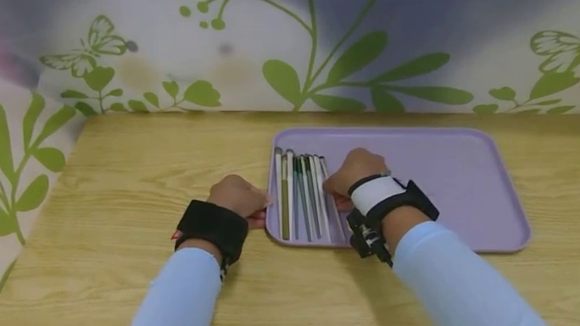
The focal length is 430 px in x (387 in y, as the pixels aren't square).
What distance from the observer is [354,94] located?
0.602 m

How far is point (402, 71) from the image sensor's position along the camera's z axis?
22.05 inches

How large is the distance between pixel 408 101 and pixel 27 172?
1.685ft

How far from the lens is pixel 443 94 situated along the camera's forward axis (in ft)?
1.943

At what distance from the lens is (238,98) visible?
62.8cm

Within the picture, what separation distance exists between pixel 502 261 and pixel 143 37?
0.535m

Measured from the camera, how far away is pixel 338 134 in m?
0.640

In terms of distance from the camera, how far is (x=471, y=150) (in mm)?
604

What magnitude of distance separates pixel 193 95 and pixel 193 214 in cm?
29.0

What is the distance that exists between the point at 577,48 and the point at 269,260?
1.416 ft

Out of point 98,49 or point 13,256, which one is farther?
point 98,49

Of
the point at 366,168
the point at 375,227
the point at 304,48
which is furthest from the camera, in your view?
the point at 304,48

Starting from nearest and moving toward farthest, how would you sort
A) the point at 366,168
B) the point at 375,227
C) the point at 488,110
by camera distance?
the point at 375,227 < the point at 366,168 < the point at 488,110

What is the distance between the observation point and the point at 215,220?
403mm

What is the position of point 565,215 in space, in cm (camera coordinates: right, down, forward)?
(32.6, 7.1, 53.5)

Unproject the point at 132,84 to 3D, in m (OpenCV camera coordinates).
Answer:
(-0.238, -0.132, 0.635)

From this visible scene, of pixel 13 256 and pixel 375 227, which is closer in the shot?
pixel 375 227

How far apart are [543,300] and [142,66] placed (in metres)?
0.584

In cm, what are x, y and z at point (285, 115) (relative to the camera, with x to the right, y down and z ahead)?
(-0.8, -8.3, 67.4)

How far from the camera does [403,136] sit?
2.075 ft

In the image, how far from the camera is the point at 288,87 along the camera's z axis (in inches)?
23.67

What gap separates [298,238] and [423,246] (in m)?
0.187

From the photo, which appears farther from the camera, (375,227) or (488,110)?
(488,110)
